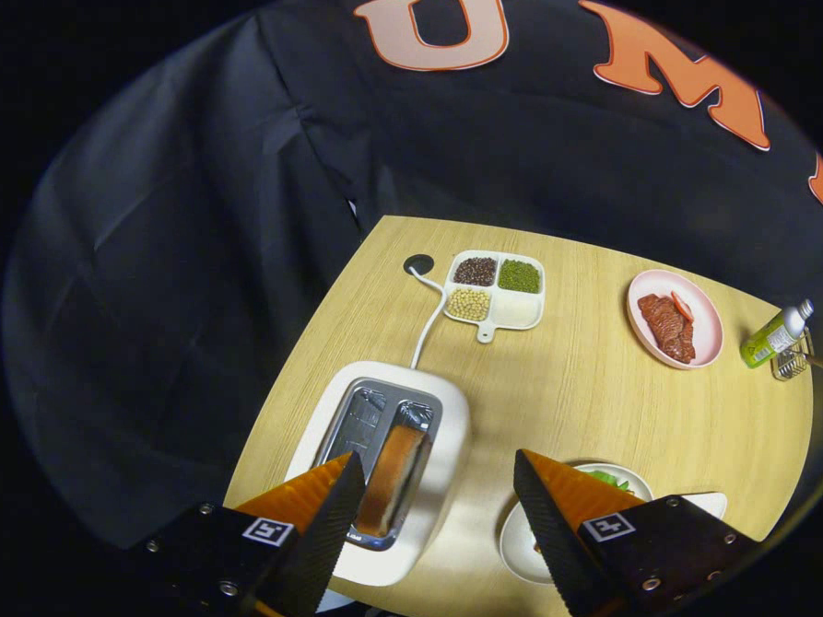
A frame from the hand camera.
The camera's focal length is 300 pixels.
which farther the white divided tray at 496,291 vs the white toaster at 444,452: white divided tray
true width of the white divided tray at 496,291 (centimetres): 16.3
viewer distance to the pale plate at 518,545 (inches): 10.3
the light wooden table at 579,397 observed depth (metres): 0.377
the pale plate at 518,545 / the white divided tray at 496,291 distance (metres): 0.418
